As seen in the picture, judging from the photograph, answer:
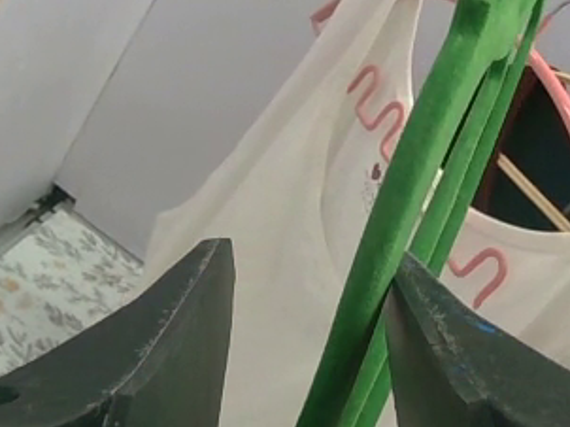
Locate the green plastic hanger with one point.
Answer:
(423,189)

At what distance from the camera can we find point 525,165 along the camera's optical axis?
2.035ft

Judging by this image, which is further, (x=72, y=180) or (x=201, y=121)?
(x=72, y=180)

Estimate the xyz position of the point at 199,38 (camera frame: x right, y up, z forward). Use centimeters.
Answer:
(-9.5, 19.4, 81.5)

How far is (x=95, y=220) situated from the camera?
3.109ft

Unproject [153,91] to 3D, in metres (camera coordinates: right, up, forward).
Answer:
(-0.151, 0.141, 0.855)

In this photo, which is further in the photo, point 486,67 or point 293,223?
point 293,223

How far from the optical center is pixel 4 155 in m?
0.75

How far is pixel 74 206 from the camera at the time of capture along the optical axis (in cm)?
94.3

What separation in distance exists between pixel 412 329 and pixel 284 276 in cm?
44.4

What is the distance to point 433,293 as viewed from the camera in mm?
115

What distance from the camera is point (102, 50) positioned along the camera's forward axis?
0.78 metres

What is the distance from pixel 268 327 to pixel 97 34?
373 mm

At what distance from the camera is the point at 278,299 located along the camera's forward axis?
548 millimetres

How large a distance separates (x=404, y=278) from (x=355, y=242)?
39.1cm

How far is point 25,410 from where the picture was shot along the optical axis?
70 millimetres

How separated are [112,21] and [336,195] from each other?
0.35 metres

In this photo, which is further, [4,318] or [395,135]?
[4,318]
